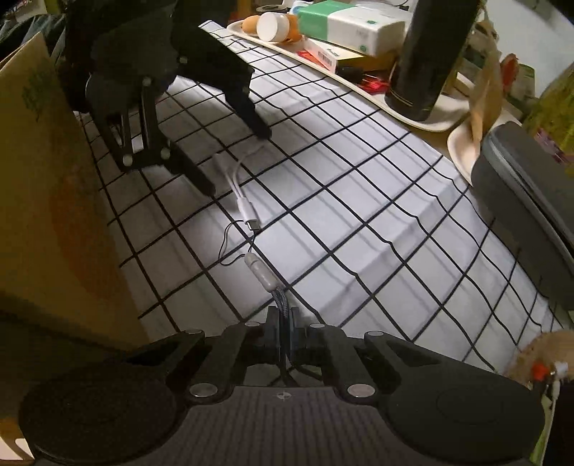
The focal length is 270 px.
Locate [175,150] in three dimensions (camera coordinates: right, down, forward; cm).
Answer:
(-7.9, -7.2, 17.6)

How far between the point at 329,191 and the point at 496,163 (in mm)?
157

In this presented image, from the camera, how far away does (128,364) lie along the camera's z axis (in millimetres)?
61

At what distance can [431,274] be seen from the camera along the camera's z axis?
19.5cm

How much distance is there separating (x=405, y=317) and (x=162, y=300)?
0.584 ft

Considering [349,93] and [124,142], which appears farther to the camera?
[349,93]

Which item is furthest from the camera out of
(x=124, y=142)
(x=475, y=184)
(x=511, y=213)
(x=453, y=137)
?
(x=453, y=137)

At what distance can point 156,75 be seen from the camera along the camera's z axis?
161 mm

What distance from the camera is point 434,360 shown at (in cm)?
6.6

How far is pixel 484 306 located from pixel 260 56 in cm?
42.9

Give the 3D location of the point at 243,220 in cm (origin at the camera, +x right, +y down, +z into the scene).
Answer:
(-3.2, -2.3, 21.1)

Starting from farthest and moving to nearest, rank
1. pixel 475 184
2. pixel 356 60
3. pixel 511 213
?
pixel 356 60
pixel 475 184
pixel 511 213

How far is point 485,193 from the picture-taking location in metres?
0.198

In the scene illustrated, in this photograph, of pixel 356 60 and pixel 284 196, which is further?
pixel 356 60

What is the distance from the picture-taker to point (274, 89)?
0.291 metres

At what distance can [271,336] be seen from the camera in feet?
0.332

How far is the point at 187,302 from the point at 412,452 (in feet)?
0.564

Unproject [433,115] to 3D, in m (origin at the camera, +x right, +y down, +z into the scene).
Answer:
(0.201, -0.180, 0.288)

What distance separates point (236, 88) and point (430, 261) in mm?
222

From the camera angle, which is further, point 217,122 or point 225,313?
point 217,122

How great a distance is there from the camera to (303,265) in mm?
196

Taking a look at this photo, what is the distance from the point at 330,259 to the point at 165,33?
236 mm

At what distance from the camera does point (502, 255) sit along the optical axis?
0.674 feet
